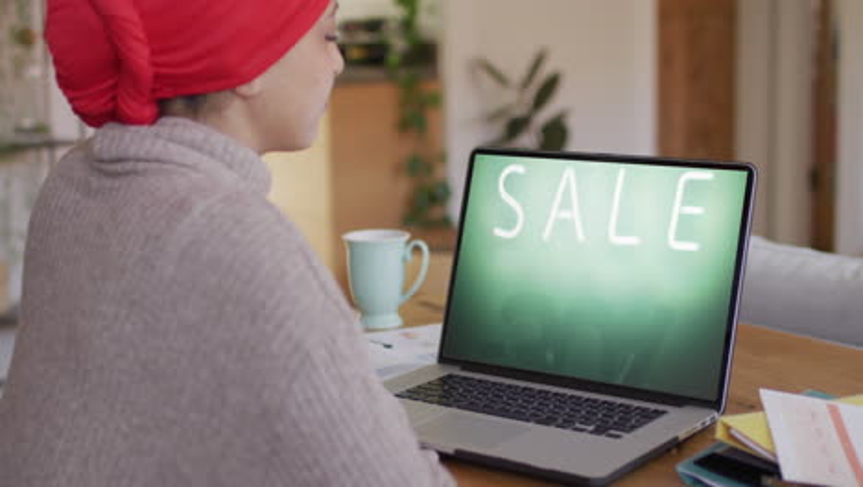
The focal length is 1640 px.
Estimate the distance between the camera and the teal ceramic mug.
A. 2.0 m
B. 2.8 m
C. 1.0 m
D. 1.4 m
A. 2.0 m

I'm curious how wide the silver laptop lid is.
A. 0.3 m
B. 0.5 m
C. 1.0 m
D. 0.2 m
A. 0.3 m

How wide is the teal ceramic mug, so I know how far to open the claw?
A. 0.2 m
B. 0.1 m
B. 0.1 m

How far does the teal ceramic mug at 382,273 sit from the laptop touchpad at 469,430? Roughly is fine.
0.5 m

